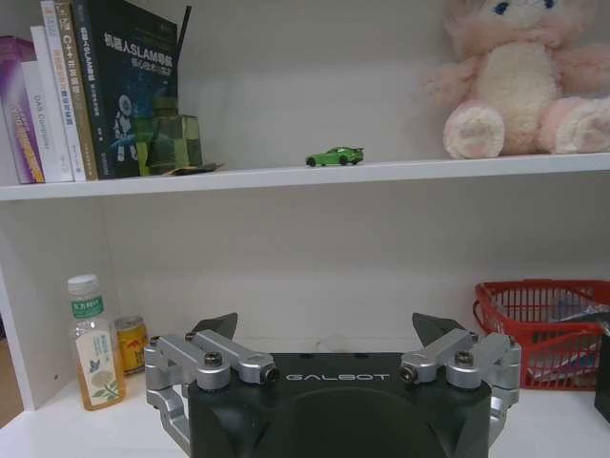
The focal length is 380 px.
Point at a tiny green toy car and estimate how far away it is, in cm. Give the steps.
Pixel: (335, 157)
Edges: (305, 158), (363, 155)
Size in the image = √((363 - 305)² + (158 - 155)²) = 58 px
Real size ≈ 8.2 cm
Distance = focal length · real size / size in the image = 380 · 8.2 / 58 = 53.7 cm
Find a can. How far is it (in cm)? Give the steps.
Pixel: (130, 343)
Edges: (128, 317), (139, 371)
Size in the image = √((139 - 128)² + (371 - 317)²) = 55 px
Real size ≈ 9.8 cm
Distance = focal length · real size / size in the image = 380 · 9.8 / 55 = 67.7 cm
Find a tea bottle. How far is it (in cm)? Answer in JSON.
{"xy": [93, 343], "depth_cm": 55.4}
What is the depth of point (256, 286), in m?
0.75
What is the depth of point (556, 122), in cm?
45.2
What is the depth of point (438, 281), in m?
0.70
